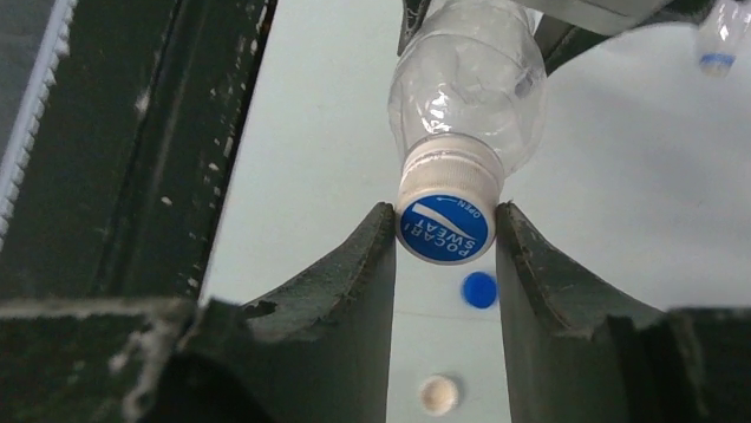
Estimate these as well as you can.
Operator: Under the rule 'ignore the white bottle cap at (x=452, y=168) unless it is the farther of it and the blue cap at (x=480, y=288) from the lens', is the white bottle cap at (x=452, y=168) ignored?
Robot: Yes
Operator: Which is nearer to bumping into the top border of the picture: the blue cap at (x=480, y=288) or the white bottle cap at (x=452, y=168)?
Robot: The white bottle cap
